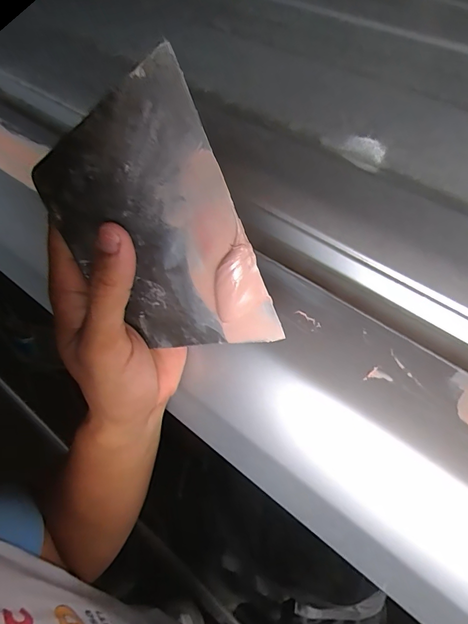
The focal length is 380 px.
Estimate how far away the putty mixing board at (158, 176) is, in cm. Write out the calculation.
Endpoints: (160, 42), (278, 341)
Real size ≈ 16.8 cm
Apparent size = √((278 − 160)² + (341 − 42)²) = 321 px
Distance from the camera = focal length × real size ÷ apparent size = 380 × 16.8 ÷ 321 = 19.9 cm
